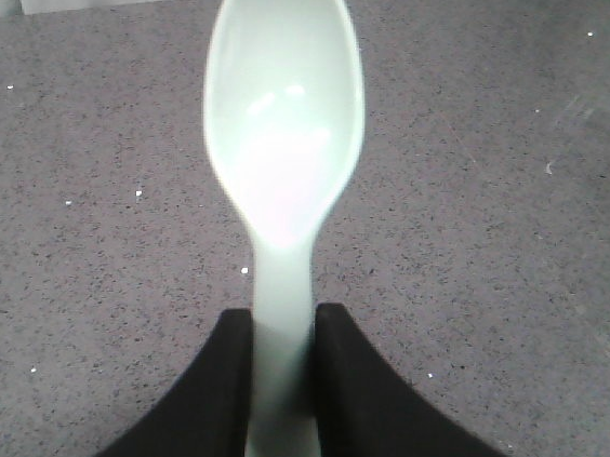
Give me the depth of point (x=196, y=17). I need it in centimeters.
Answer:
roughly 59.3 centimeters
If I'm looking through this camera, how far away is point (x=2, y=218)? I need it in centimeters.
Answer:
roughly 42.0 centimeters
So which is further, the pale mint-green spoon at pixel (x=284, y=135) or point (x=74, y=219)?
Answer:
point (x=74, y=219)
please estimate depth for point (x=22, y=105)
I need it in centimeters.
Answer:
roughly 48.4 centimeters
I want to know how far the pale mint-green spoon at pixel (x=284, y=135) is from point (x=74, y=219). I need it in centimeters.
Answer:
roughly 34.4 centimeters
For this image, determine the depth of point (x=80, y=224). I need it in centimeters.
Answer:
roughly 42.7 centimeters
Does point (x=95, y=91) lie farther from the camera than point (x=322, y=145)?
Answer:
yes
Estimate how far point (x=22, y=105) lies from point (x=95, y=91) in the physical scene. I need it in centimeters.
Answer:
roughly 6.7 centimeters
